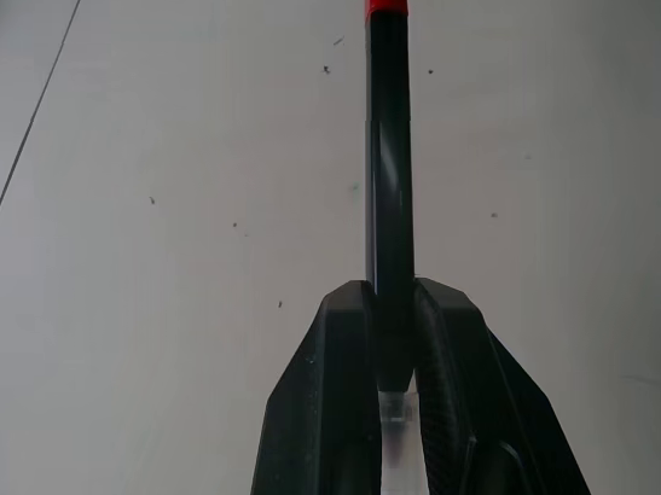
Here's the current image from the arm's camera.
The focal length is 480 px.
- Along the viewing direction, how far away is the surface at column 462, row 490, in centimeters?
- Approx. 6.1 centimeters.
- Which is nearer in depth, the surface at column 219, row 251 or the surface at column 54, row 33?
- The surface at column 219, row 251.
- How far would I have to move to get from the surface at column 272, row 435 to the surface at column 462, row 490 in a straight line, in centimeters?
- Approx. 2.6 centimeters.
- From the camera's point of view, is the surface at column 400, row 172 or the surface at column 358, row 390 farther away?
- The surface at column 400, row 172.
